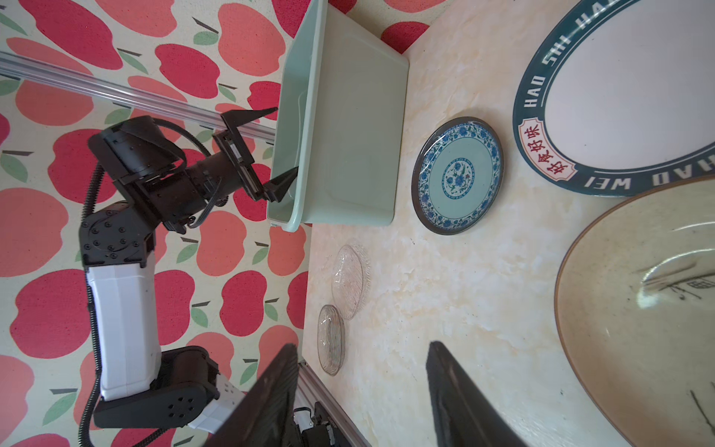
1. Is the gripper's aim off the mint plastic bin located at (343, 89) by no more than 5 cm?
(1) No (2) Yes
(1)
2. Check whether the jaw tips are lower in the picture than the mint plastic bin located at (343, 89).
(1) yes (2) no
(1)
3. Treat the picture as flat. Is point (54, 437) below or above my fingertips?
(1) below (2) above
(1)
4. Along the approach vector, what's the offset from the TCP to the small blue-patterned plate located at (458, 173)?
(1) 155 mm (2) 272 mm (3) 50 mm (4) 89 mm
(2)
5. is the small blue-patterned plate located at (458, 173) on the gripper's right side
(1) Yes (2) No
(1)
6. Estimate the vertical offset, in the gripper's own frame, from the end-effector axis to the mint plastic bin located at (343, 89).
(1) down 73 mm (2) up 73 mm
(2)
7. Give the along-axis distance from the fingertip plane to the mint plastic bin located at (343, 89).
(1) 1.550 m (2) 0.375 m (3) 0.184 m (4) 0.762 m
(2)
